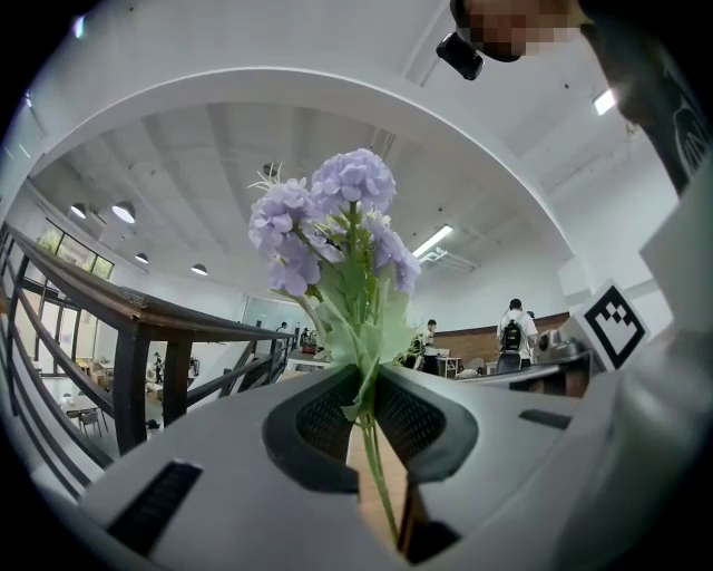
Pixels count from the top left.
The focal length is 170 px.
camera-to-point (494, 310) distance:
9.8 feet.
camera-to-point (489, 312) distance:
10.1 feet.
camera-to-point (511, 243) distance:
9.1 feet.
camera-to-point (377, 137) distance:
5.8 feet.
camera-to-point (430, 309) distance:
15.6 feet.
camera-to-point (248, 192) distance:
9.2 feet.
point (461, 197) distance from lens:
8.2 feet.
